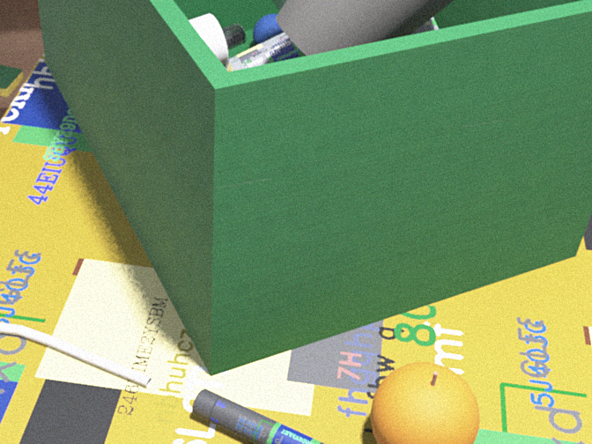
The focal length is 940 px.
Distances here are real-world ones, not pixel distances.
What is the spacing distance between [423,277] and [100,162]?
28.0cm

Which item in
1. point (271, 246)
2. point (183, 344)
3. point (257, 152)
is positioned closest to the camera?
point (257, 152)

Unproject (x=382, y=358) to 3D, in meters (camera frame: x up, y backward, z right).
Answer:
(-0.091, -0.628, 0.058)

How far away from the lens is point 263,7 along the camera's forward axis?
923 mm

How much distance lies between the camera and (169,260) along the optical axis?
24.73 inches

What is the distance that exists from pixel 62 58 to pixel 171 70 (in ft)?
0.99

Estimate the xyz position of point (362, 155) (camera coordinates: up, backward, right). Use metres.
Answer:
(0.038, -0.539, 0.038)

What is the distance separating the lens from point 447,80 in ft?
1.75

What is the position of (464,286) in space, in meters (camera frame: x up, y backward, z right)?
(-0.046, -0.674, 0.121)

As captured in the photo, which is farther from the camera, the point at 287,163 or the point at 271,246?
the point at 271,246

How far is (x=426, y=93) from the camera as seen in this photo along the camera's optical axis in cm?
53.1

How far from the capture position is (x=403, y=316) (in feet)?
2.16

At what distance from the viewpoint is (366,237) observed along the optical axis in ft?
1.93

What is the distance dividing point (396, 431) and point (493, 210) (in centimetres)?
17.7

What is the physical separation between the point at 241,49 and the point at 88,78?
222mm

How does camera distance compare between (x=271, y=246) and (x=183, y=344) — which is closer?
(x=271, y=246)

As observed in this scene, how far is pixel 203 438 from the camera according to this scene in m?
0.57

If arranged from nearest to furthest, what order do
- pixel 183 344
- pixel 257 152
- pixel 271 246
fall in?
1. pixel 257 152
2. pixel 271 246
3. pixel 183 344

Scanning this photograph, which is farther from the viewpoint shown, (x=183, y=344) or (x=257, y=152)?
(x=183, y=344)

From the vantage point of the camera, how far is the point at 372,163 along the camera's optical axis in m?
0.55

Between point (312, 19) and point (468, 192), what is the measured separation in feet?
0.50

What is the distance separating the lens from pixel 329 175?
537mm
